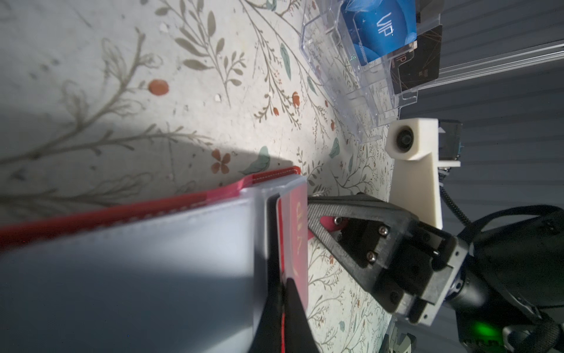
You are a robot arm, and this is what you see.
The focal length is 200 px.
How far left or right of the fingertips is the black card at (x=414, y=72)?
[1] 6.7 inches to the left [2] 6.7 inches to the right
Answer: [2]
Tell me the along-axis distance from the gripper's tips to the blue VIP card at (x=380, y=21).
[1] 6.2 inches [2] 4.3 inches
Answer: [1]
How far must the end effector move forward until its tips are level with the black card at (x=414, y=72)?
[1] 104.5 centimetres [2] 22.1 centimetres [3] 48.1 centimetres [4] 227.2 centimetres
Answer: [2]
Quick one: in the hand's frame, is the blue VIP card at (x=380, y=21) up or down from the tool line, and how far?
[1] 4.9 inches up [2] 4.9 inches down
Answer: [1]
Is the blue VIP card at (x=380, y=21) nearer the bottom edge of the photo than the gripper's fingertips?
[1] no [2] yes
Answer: [1]
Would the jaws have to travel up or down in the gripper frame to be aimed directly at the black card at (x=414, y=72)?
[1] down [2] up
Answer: [2]
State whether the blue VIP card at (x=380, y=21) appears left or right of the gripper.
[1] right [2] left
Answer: [1]
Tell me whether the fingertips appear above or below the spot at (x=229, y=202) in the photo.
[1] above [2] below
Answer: [2]
